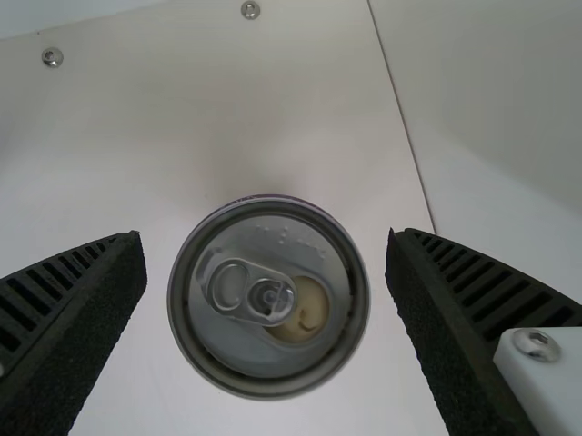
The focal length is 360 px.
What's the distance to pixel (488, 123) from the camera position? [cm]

25.0 centimeters

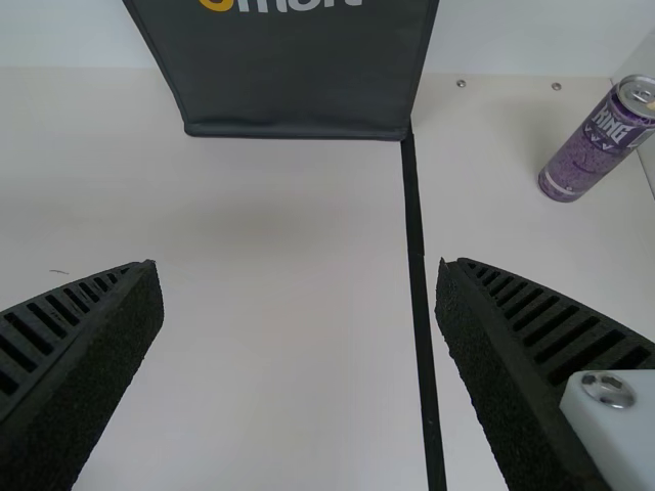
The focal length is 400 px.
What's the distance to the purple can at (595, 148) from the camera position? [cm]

41.6 centimeters

